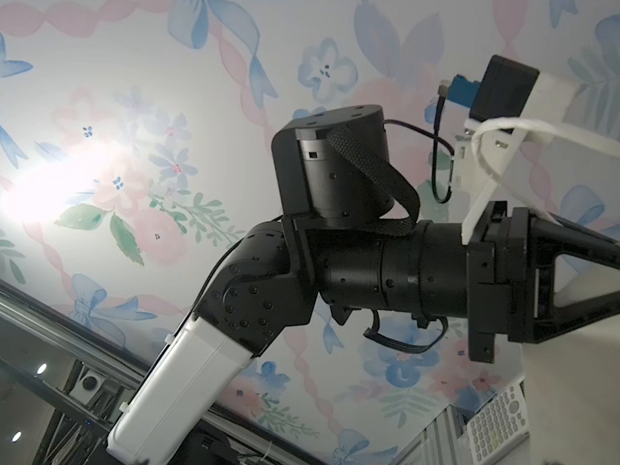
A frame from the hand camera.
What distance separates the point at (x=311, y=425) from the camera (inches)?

30.5 inches.

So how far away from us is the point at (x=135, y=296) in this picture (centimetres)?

71.1 centimetres.

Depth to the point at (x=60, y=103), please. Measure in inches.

24.1 inches.

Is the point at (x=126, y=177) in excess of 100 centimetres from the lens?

No.

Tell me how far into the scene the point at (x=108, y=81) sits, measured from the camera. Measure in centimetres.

59.0 centimetres.

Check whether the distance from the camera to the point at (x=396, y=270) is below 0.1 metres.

No.

